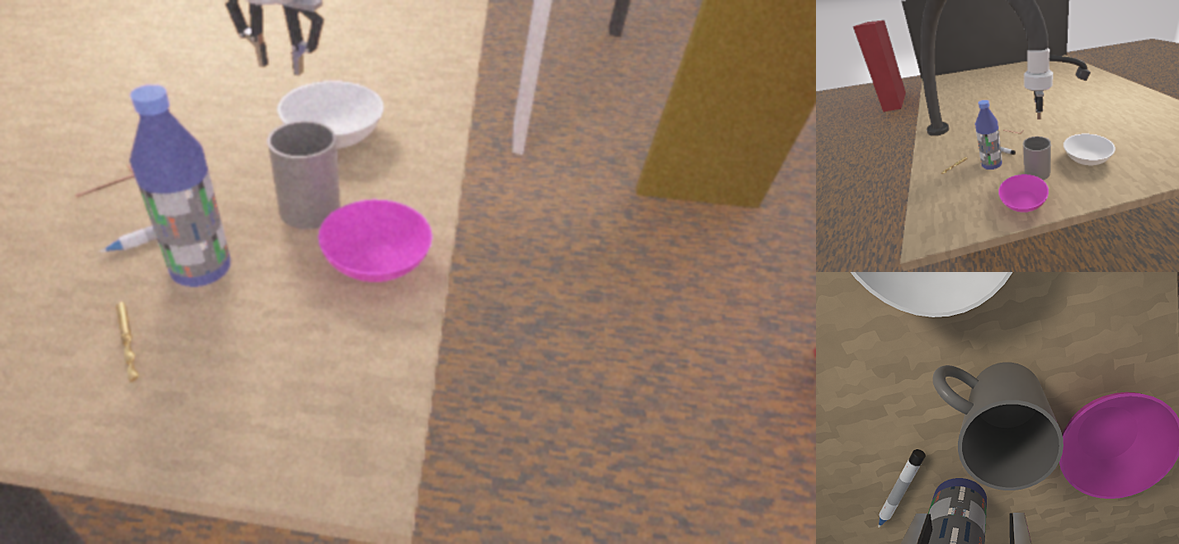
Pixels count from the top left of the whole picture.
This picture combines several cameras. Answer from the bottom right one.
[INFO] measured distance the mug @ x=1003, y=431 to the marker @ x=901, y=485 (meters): 0.137
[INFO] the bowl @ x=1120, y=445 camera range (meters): 0.307
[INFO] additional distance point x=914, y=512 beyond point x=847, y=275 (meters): 0.112
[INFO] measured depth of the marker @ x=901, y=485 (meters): 0.316
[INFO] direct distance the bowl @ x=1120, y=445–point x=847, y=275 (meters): 0.323
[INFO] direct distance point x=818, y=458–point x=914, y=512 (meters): 0.130
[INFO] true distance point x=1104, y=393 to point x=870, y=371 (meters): 0.243
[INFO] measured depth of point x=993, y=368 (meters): 0.259
